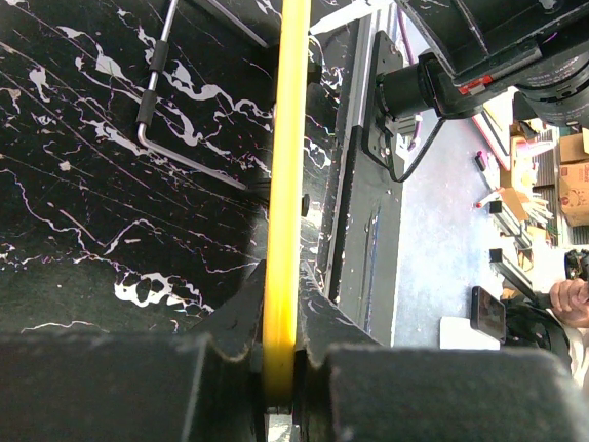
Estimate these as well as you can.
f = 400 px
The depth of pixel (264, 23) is 400 millimeters.
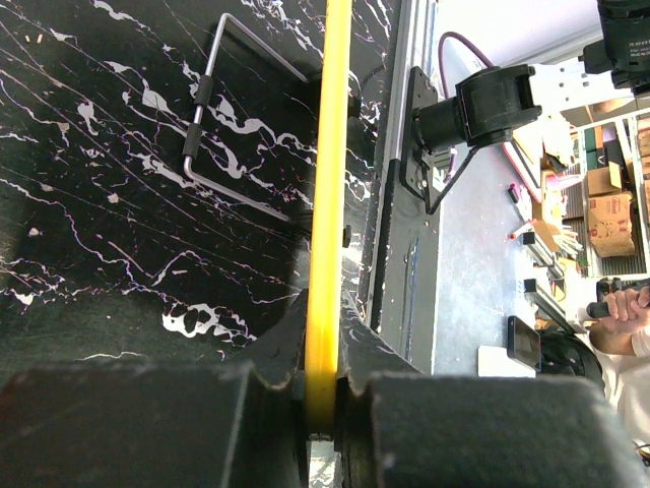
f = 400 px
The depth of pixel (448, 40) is 696 millimeters.
